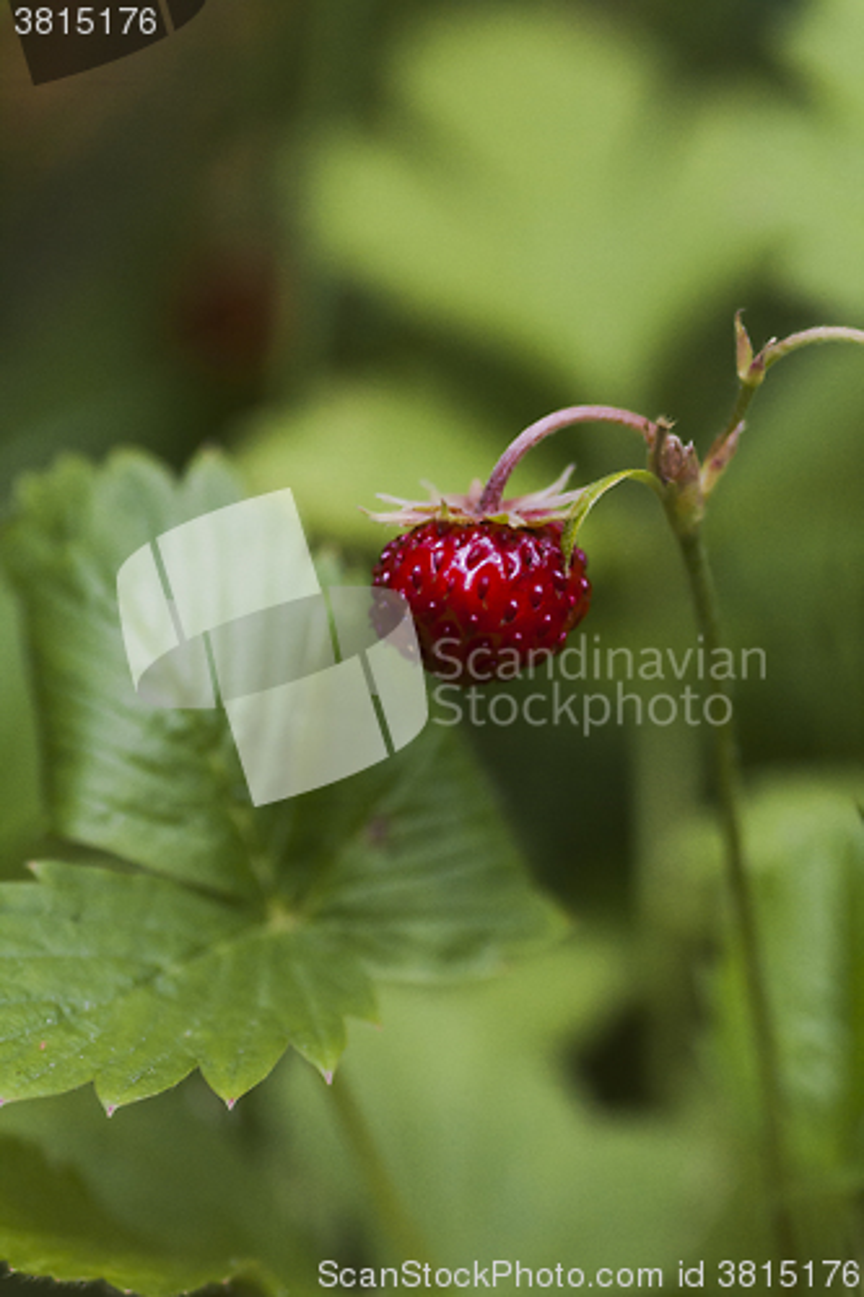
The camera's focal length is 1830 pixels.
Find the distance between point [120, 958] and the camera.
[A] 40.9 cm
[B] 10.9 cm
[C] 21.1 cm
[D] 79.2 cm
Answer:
B
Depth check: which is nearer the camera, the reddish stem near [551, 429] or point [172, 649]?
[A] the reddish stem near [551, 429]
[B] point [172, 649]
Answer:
A
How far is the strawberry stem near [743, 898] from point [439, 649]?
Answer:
2.4 cm
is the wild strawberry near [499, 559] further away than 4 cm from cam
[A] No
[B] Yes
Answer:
B
